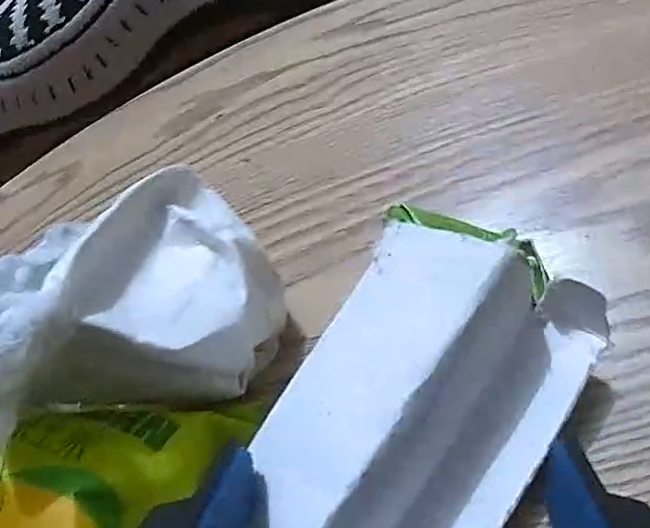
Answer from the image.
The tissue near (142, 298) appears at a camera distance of 130 millimetres.
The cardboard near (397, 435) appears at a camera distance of 103 millimetres.
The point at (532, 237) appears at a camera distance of 156 millimetres.
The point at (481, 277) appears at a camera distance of 110 millimetres.
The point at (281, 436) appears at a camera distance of 117 millimetres.
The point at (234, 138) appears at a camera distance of 249 millimetres.
